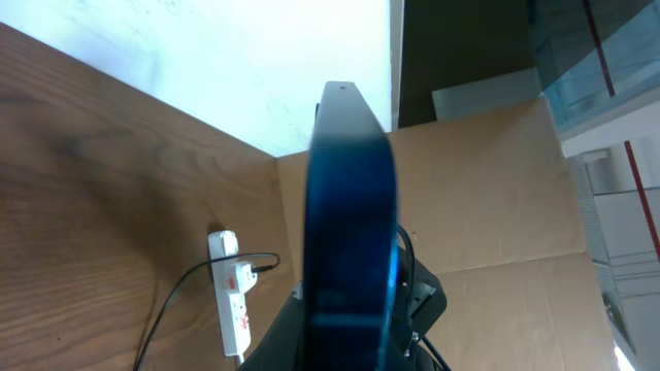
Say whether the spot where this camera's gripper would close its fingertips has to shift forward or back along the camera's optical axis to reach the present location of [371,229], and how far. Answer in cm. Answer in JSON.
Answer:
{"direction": "back", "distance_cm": 4.4}

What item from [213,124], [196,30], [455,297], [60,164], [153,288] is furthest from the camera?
[455,297]

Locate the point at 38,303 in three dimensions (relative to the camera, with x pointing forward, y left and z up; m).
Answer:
(0.286, 0.254, -0.102)

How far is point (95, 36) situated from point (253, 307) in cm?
53.6

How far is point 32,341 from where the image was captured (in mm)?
276

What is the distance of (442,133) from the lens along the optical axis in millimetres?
913

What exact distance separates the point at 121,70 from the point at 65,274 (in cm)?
25.1

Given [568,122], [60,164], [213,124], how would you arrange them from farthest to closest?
[568,122] > [213,124] > [60,164]

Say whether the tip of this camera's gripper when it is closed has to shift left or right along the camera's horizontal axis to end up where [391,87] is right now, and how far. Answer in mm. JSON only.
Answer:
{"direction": "right", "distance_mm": 113}

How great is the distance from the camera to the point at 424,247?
2.961 feet

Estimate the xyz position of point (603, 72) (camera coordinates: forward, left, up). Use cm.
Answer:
(265.9, -217.5, 91.1)

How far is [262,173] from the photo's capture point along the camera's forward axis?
2.950 feet

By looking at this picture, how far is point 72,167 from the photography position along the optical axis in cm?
34.4

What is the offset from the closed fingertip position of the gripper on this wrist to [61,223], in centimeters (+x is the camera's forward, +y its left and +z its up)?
(22.5, 26.1, -0.2)

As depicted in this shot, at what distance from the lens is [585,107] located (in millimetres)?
2789

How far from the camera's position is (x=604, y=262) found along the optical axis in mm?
2911

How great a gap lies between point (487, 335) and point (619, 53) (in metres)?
2.892

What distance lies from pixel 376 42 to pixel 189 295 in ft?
1.484

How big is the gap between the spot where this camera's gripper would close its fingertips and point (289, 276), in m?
0.884

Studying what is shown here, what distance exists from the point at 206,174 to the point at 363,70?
33.3 cm

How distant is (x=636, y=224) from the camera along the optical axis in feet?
9.294

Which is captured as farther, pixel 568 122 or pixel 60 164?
pixel 568 122

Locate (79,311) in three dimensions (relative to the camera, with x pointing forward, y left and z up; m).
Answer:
(0.320, 0.244, -0.122)

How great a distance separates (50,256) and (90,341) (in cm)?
9.4

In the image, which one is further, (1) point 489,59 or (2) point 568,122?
(2) point 568,122

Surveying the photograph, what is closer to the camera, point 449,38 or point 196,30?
point 196,30

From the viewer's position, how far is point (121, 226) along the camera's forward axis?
1.284ft
